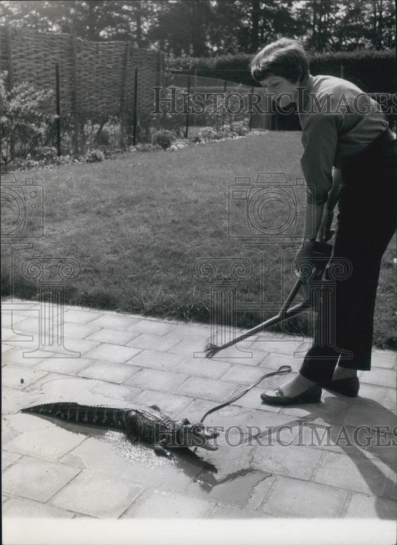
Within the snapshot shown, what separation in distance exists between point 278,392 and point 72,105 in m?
8.01

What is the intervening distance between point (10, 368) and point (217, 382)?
48.0 inches

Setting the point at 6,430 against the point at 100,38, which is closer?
the point at 6,430

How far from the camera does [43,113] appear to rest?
913 centimetres

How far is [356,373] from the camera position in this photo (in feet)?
10.2

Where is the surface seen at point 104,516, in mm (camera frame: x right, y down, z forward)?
(-339, 877, 2117)

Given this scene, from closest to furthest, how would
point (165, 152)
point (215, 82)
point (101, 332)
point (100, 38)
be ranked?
point (101, 332)
point (100, 38)
point (165, 152)
point (215, 82)

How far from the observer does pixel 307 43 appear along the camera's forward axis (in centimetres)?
531

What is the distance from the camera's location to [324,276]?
119 inches

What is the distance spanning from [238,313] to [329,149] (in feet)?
6.71

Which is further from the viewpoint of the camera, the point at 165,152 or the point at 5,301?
the point at 165,152

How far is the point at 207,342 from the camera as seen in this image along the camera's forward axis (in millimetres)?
3900

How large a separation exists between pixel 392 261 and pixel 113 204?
3067mm

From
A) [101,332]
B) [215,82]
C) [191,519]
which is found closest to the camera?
[191,519]

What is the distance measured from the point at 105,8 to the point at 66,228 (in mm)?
2162

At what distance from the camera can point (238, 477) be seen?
2391mm

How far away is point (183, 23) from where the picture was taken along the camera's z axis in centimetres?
557

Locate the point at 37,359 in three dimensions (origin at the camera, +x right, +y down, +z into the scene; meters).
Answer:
(-0.99, 0.54, 3.62)

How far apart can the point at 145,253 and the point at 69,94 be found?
17.8 feet

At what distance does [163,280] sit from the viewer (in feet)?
16.4

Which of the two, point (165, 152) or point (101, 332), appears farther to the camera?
point (165, 152)

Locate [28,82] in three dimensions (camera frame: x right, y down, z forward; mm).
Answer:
(-2638, -2955, 9133)

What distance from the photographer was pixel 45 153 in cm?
902
